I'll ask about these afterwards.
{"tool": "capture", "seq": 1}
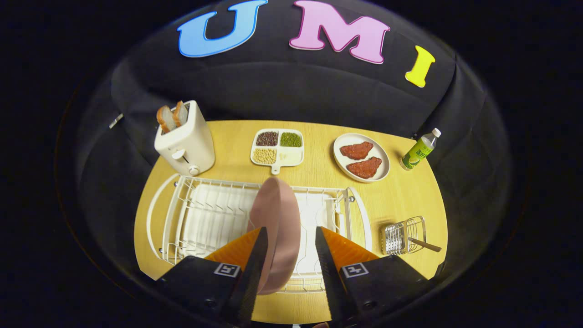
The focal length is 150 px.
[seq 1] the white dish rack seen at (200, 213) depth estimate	290 mm
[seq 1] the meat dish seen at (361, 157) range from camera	439 mm
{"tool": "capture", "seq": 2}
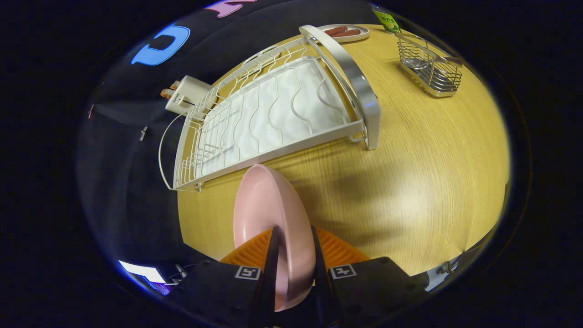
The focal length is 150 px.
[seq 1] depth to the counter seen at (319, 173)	405 mm
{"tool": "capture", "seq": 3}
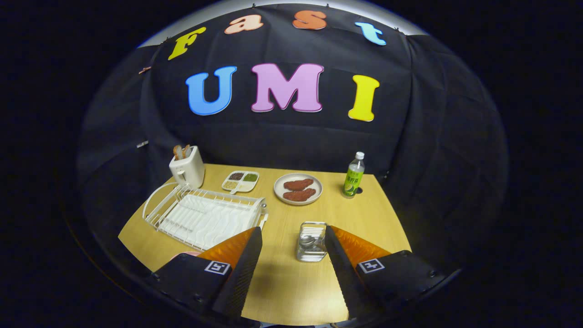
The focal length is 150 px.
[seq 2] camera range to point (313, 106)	199 mm
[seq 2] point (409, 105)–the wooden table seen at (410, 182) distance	116 mm
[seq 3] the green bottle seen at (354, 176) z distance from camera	522 mm
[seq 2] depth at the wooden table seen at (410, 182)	123 mm
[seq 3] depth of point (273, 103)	644 mm
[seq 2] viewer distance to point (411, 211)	116 mm
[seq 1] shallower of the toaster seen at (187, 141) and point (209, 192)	The toaster seen at (187, 141)
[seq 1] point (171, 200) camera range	306 mm
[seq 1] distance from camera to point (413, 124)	604 mm
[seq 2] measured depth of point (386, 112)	151 mm
